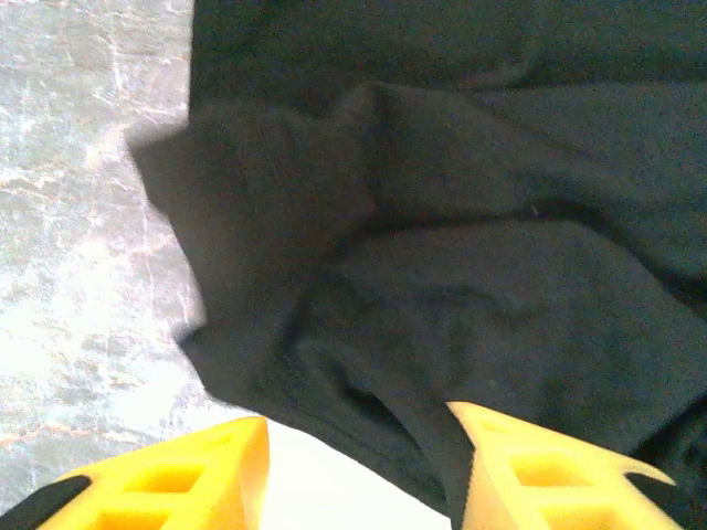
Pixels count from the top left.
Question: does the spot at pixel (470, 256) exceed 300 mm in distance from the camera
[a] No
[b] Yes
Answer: a

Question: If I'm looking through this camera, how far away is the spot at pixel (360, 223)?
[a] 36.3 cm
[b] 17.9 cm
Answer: b

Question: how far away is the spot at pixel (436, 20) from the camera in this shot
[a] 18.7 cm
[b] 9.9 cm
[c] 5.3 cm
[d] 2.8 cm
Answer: a

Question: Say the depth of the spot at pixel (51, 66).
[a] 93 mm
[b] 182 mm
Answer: b

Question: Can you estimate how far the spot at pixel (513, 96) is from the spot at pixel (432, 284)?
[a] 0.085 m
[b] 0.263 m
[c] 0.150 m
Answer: a

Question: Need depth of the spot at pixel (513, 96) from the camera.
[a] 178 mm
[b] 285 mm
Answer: a

